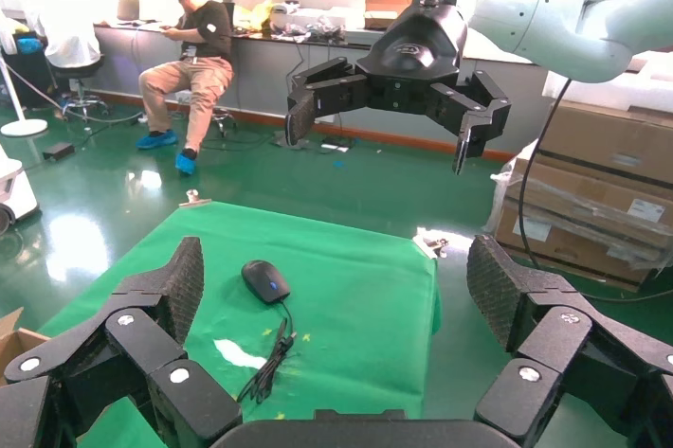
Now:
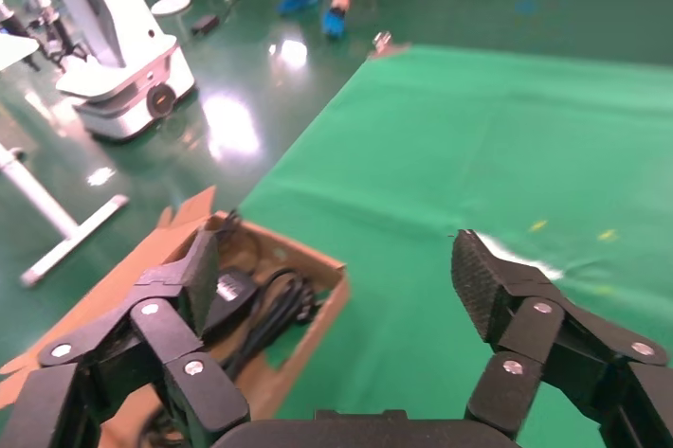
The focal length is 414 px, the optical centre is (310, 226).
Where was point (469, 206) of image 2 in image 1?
[225, 320]
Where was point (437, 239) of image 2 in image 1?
[201, 345]
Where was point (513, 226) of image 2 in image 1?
[250, 333]
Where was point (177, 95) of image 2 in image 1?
[16, 216]
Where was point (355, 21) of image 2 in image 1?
[207, 161]
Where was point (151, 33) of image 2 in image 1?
out of view
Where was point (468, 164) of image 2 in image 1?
[231, 290]
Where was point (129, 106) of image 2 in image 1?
out of view
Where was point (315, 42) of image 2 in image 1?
[168, 175]
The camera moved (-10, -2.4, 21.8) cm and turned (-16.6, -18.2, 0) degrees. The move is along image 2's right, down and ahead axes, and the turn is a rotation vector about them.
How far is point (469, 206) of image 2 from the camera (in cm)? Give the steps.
In image 1: (225, 320)
Lens distortion: small
Corrected for the turn = (225, 320) rotated by (16.6, 18.2, 0) degrees = (359, 197)
Shift in x = 359 − 469 = -110 px
Pixels from centre = 359 − 310 = 49 px
Depth = (focal length × move right − pixels from centre × move ahead) / shift = (414 × (-10) − 49 × 21.8) / (-110) = (-4140 − 1068.2) / (-110) = -5208.2 / (-110) = 47.3 cm
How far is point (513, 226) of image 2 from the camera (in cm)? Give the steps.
In image 1: (250, 333)
Lens distortion: small
Corrected for the turn = (250, 333) rotated by (16.6, 18.2, 0) degrees = (383, 210)
Shift in x = 383 − 513 = -130 px
Pixels from centre = 383 − 310 = 73 px
Depth = (focal length × move right − pixels from centre × move ahead) / shift = (414 × (-10) − 73 × 21.8) / (-130) = (-4140 − 1591.4) / (-130) = -5731.4 / (-130) = 44.1 cm
